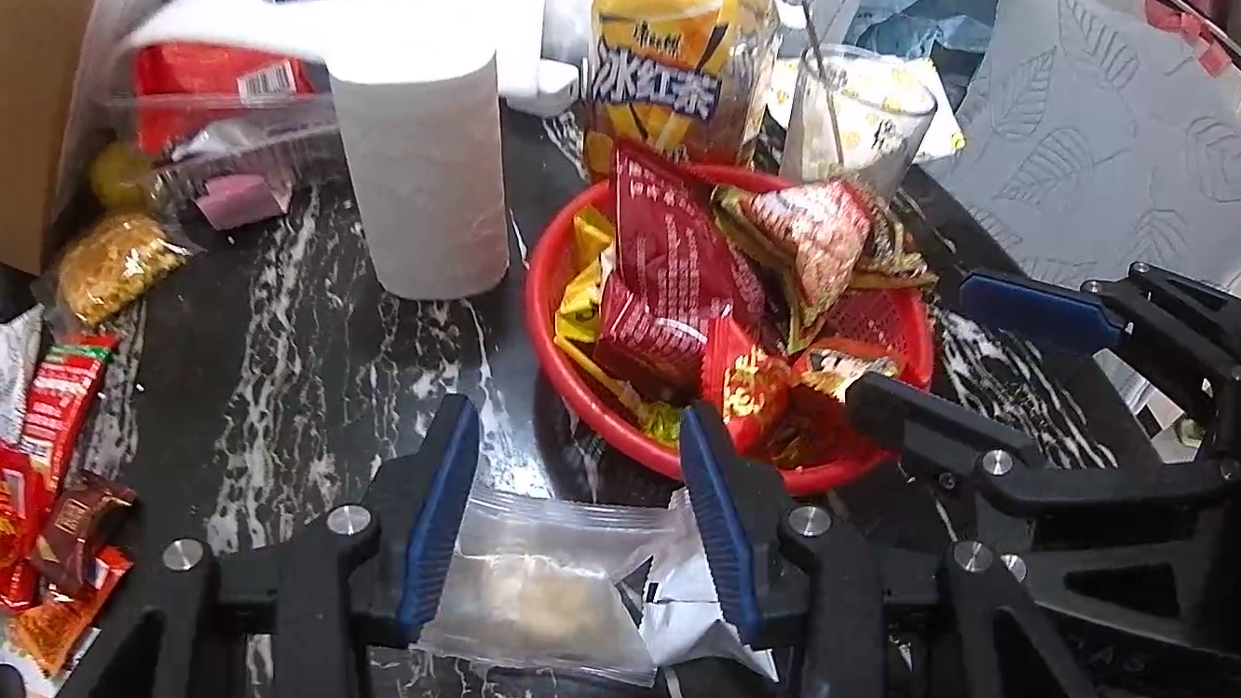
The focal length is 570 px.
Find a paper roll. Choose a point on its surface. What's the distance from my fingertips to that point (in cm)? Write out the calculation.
Where the fingertips would meet: pixel (572, 414), depth ~ 13.1 cm
Paper roll: pixel (417, 103), depth ~ 21.7 cm
Forward = object depth - fingertip depth = 21.7 - 13.1 = 8.6 cm
Right of the fingertips ~ -6.2 cm
Down from the fingertips ~ -9.9 cm
Distance = sqrt(forward**2 + right**2 + down**2) = sqrt(8.6**2 + (-6.2)**2 + (-9.9)**2) = 14.5 cm
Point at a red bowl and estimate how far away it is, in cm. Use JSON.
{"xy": [889, 318], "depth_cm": 23.2}
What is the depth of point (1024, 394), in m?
0.258
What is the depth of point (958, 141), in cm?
38.7
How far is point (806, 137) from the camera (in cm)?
29.9
